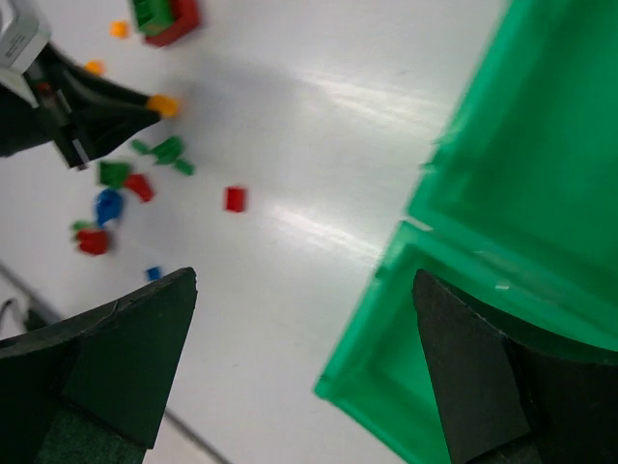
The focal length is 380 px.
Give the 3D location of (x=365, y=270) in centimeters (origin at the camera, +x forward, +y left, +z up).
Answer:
(31.8, -4.1, -3.4)

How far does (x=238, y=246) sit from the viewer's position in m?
0.387

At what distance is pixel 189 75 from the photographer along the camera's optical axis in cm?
38.7

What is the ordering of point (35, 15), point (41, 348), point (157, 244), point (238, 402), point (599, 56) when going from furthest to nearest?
point (157, 244) > point (238, 402) > point (35, 15) > point (599, 56) > point (41, 348)

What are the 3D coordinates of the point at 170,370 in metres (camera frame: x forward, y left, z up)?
(0.125, 0.049, -0.047)

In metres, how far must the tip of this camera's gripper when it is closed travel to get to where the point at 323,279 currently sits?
0.194

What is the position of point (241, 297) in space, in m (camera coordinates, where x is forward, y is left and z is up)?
(0.395, 0.078, -0.070)

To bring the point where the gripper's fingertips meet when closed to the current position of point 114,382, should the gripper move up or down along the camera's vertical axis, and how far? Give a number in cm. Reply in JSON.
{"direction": "down", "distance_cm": 1.8}

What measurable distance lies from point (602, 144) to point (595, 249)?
0.064 m

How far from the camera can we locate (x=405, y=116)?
28.3 cm

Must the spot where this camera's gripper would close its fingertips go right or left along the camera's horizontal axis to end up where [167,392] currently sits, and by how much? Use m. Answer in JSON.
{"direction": "left", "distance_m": 0.043}

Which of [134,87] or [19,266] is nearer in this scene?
[134,87]

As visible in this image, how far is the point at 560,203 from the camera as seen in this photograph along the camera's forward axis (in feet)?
0.783

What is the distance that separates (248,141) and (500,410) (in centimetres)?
32.5

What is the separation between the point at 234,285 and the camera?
1.306 feet

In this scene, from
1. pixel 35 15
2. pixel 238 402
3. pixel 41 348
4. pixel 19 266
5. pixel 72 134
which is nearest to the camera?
pixel 41 348

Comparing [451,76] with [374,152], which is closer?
[451,76]

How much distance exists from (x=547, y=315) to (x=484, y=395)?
0.124 metres

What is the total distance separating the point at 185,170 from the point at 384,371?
28.1 cm

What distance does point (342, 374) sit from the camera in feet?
0.877

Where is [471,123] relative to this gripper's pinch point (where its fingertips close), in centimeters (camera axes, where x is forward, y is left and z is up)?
(4.5, -8.5, 7.3)

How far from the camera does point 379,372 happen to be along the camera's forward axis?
0.322m

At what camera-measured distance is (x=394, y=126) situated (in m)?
0.288

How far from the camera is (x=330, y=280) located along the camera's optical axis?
0.337 metres

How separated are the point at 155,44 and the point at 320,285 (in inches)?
11.73

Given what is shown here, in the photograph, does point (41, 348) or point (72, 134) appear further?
point (72, 134)
